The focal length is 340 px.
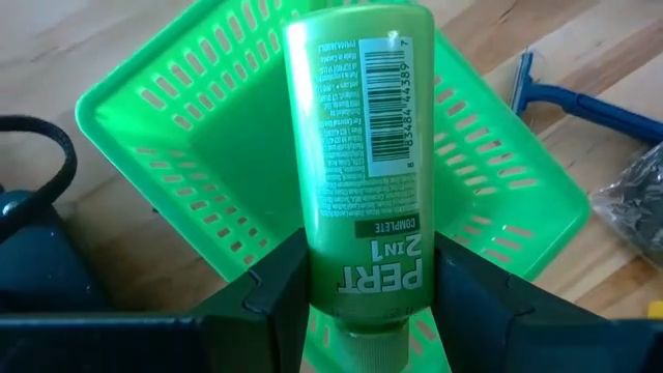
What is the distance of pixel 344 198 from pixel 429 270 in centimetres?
2.9

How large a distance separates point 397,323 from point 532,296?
1.30 inches

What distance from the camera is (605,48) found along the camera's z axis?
0.204 metres

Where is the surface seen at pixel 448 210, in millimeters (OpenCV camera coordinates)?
(64, 12, 187)

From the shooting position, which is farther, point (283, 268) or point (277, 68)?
point (277, 68)

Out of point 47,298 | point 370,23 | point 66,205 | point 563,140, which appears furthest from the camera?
point 563,140

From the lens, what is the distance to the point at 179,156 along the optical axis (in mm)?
158

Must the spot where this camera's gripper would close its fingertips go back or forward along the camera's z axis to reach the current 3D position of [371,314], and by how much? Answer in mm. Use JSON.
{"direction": "back", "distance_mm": 30}

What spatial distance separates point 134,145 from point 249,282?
8.9 cm

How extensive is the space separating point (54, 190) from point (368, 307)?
0.145m

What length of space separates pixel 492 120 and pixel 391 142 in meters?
0.082

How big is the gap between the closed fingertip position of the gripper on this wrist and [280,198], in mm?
82

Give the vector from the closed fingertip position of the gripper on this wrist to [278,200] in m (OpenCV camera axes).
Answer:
(-0.040, -0.013, 0.071)

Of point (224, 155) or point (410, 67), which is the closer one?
point (410, 67)

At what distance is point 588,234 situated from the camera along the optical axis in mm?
202

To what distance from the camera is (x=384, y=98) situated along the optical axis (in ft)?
0.239

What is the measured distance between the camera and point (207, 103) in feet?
0.545

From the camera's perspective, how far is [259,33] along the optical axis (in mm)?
156

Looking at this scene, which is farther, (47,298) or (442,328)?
(47,298)

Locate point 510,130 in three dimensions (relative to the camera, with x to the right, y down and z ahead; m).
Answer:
(0.071, -0.024, 0.134)

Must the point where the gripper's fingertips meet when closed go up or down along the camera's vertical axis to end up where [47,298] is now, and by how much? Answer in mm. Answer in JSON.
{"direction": "down", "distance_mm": 30}

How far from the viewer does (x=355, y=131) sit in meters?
0.074

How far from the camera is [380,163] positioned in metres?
0.075

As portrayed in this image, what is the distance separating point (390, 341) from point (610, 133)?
211 millimetres

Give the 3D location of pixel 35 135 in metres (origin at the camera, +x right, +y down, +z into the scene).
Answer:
(-0.154, -0.028, 0.172)

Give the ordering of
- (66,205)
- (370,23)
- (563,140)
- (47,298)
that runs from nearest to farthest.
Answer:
(370,23), (47,298), (66,205), (563,140)

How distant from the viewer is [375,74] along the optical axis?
72 mm
